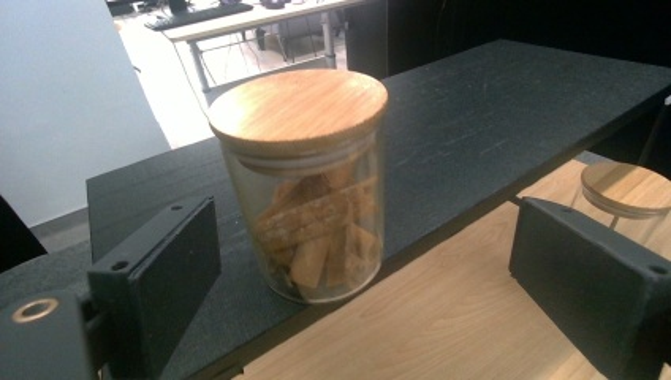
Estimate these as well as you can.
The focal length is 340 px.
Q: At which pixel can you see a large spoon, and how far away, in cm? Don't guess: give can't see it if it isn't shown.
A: can't see it
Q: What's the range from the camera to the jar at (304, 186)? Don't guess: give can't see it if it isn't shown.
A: 11.6 cm.
